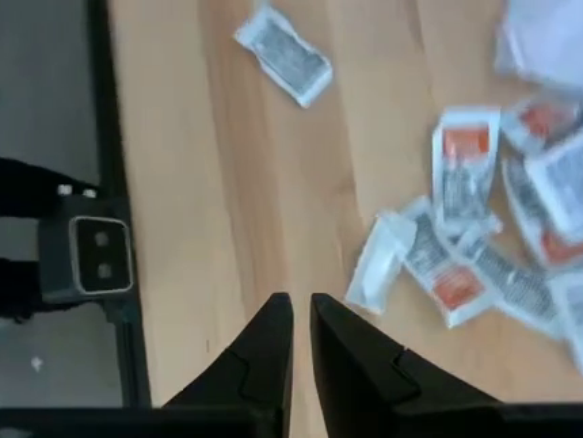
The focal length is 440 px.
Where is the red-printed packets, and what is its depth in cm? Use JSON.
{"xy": [460, 224], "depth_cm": 22.3}
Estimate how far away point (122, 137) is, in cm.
28.8
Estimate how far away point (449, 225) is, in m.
0.225
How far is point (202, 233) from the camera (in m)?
0.269
